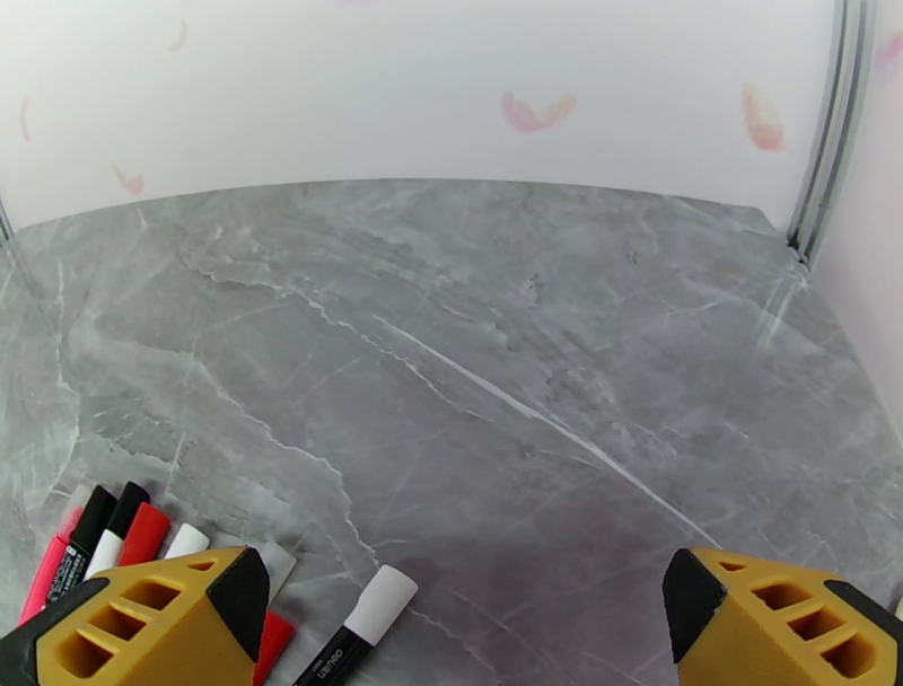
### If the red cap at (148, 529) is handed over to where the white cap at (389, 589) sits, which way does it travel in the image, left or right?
Right.

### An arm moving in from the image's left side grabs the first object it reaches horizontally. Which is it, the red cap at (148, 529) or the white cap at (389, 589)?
The red cap.

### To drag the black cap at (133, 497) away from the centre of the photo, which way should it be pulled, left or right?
Left.

